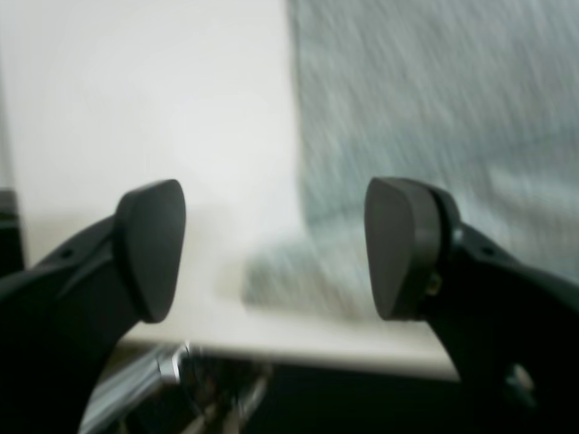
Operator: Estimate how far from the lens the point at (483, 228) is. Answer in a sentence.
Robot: It's roughly 0.184 m from the lens.
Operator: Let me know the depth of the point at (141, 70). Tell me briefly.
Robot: 0.263 m, roughly.
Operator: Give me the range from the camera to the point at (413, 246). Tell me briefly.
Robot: Looks like 0.074 m.
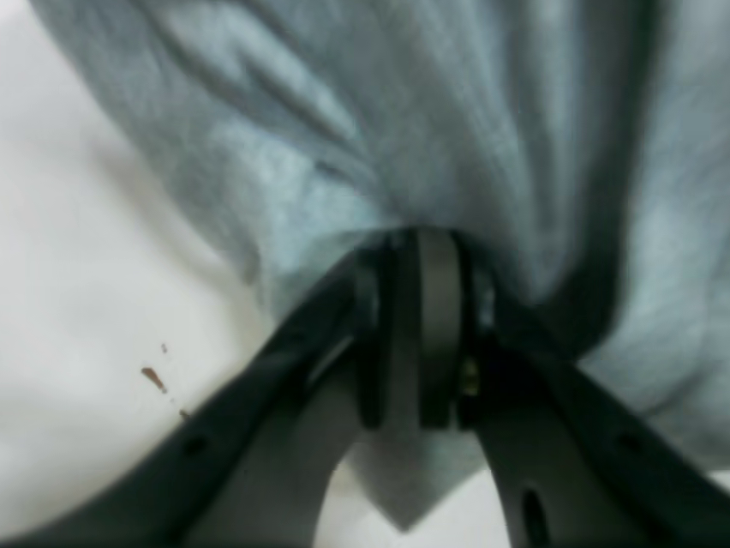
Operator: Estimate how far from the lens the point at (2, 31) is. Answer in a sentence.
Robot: It's roughly 0.149 m from the lens.
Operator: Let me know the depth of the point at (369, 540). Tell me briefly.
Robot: 0.140 m, roughly.
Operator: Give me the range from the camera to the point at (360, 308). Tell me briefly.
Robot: Looks like 0.090 m.
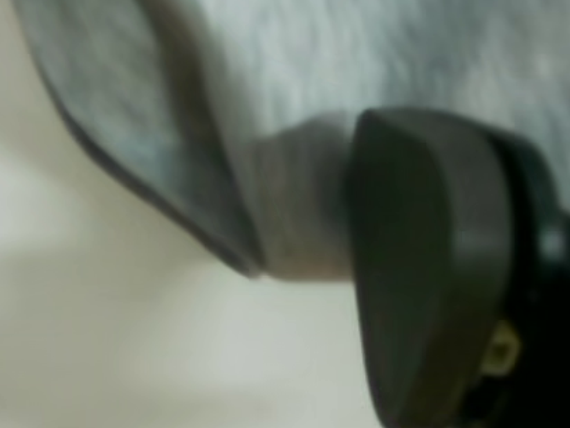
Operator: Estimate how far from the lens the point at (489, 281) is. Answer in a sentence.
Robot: It's roughly 0.078 m from the lens.
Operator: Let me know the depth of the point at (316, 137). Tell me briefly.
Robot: 0.147 m, roughly.
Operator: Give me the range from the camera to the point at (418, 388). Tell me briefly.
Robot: Looks like 0.087 m.
